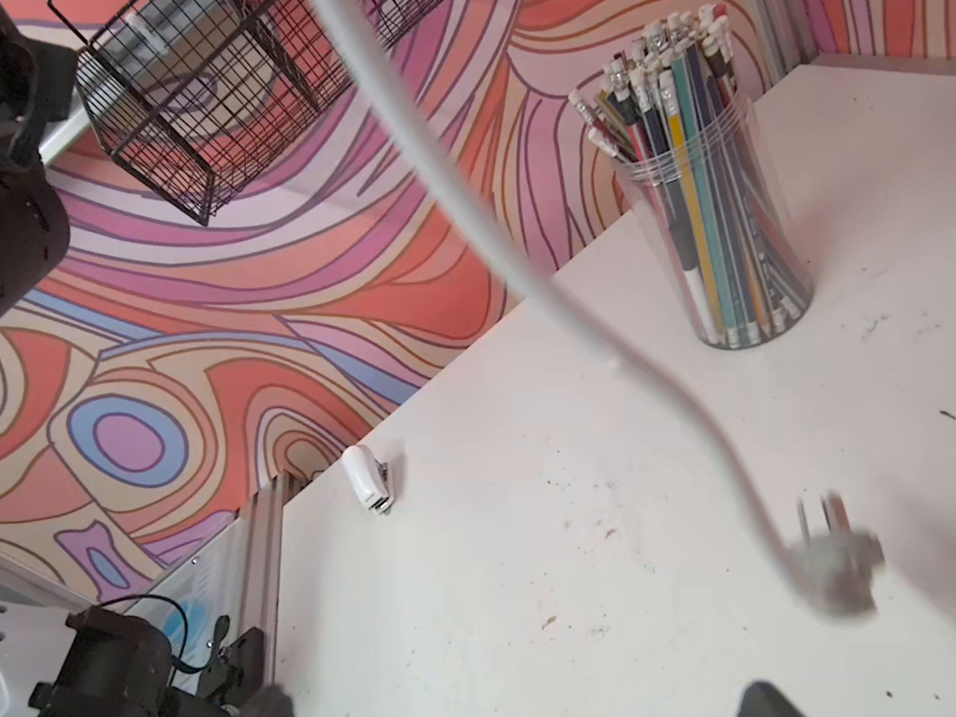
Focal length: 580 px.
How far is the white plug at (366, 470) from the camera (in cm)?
49.5
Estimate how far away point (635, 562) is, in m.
0.350
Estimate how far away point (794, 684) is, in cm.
26.5
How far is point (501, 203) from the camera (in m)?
0.628
